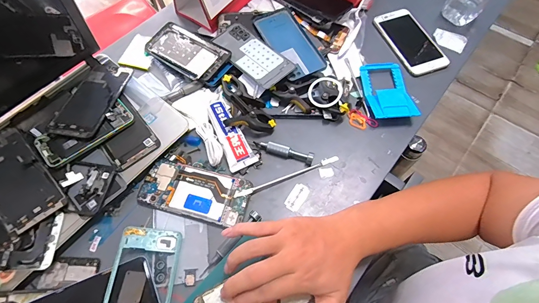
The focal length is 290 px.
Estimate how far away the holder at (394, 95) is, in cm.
49.0
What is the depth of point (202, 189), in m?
0.418
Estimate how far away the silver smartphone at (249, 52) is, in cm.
51.5
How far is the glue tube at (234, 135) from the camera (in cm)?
45.2
